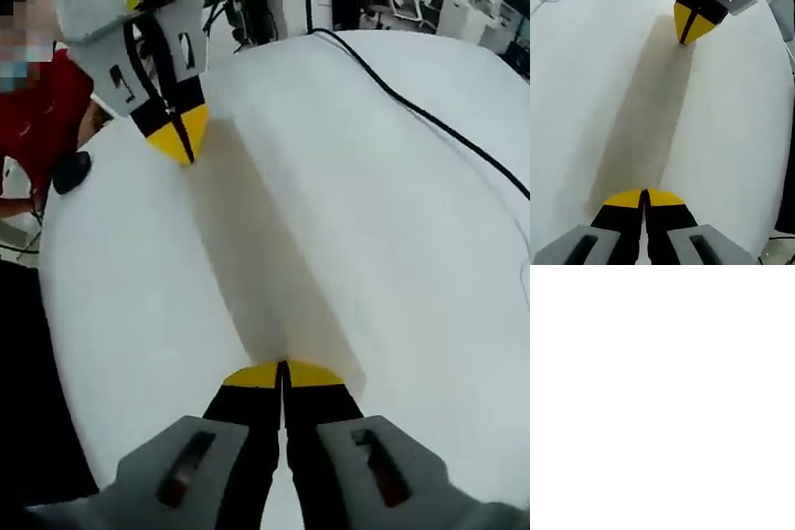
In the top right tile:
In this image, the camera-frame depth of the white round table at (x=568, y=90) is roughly 135 mm.
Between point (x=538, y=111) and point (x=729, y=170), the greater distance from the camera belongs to point (x=729, y=170).
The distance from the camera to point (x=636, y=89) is 154 mm.
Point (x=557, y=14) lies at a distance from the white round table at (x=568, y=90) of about 142 mm.
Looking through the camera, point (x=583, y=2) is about 145 mm away.
